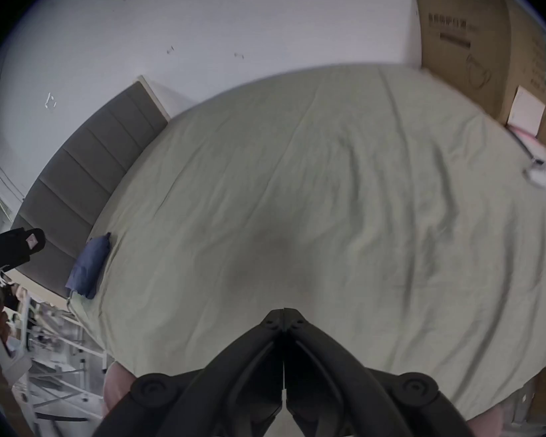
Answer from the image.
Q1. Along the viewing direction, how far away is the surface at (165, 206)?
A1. ~0.383 m

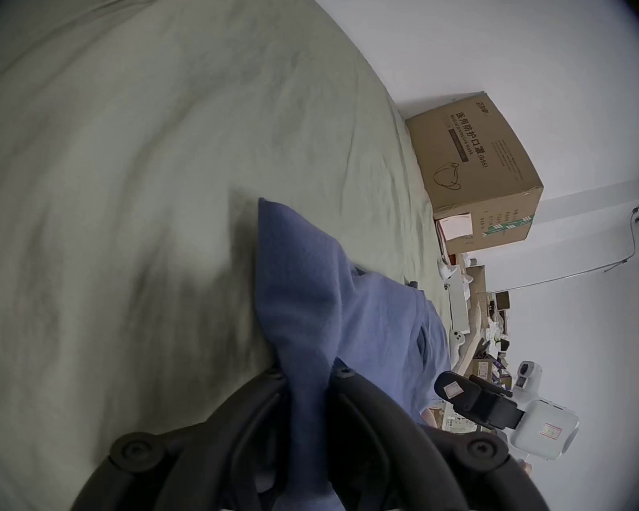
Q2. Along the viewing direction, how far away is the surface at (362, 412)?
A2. ~0.063 m

